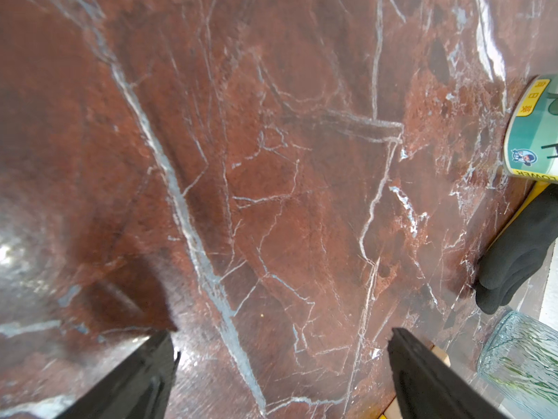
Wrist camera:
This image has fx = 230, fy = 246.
Compute the lateral displacement of the can from the center of the fingertips. I need it in m. 0.206 to the right
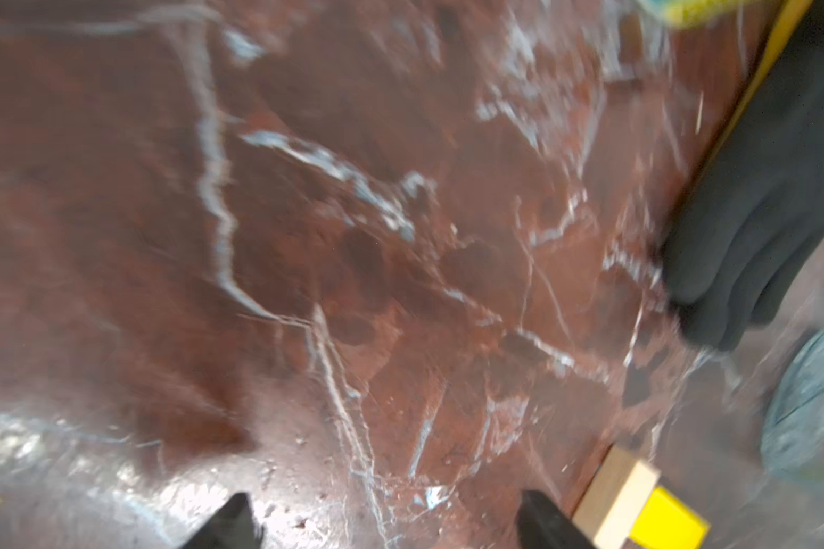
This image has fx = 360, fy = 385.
Compute the lateral displacement of the yellow block at (671,530) from the center of the fingertips. I need it in m. 0.171 to the right
